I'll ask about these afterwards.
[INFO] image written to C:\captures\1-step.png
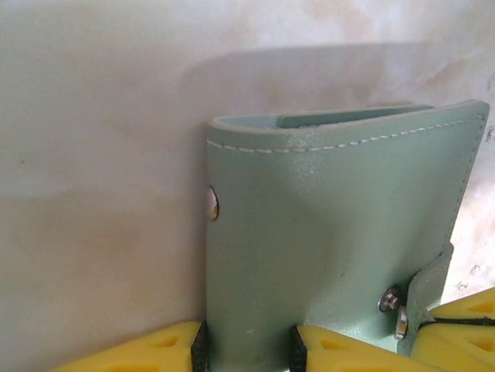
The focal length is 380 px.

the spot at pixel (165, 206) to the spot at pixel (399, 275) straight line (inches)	3
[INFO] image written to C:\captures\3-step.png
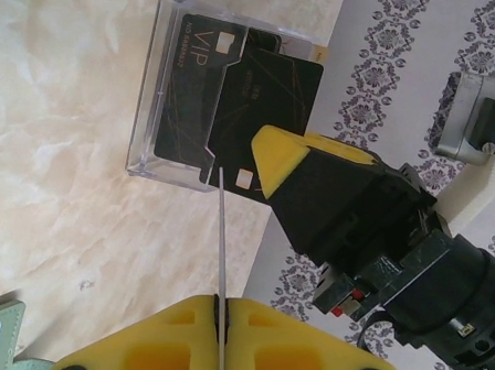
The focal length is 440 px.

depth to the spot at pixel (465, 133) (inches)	8
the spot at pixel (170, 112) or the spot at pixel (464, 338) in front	spot at pixel (464, 338)
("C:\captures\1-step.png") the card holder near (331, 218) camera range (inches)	3
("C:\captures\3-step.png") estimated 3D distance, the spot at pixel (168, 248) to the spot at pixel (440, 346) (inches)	8
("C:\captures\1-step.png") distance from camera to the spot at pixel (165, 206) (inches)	3
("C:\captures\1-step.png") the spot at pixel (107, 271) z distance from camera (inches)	3
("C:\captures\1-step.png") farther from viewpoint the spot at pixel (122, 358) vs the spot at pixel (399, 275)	spot at pixel (399, 275)
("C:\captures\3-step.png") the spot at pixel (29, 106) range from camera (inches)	7
